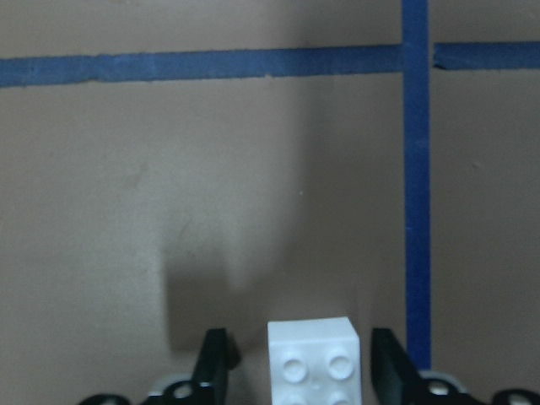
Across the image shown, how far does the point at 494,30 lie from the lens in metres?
0.157

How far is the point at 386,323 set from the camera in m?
0.167

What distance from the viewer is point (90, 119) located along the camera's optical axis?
15.4 cm

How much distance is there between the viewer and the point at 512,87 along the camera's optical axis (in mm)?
160

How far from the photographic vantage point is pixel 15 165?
155mm

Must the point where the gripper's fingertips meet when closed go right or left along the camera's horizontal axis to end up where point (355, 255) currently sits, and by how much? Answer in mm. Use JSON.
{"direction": "right", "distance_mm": 22}

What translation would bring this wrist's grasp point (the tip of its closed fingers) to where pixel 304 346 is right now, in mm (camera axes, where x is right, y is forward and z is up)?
(-1, -18, 6)

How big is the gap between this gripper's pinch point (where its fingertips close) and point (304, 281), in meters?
0.025

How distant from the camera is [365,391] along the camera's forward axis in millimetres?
169

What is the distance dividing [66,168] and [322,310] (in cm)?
11.9

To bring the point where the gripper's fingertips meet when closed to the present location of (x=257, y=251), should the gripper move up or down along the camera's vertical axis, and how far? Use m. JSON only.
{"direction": "up", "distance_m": 0.038}

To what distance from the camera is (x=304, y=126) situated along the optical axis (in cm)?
15.8

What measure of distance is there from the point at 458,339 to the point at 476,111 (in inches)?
3.81

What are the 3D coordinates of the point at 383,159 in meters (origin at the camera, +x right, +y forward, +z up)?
(0.046, 0.160, 0.018)

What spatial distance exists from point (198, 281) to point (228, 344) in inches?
1.12

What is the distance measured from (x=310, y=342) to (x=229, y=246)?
49mm

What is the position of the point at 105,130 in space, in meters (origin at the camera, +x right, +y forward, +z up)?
(-0.066, 0.155, 0.029)

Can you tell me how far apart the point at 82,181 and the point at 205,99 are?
59mm

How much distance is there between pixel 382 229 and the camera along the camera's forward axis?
0.163 meters

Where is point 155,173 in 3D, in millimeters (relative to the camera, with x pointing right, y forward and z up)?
(-47, 157, 12)

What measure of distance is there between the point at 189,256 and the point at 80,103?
74mm

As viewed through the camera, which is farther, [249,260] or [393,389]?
[249,260]

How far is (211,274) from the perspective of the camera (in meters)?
0.162
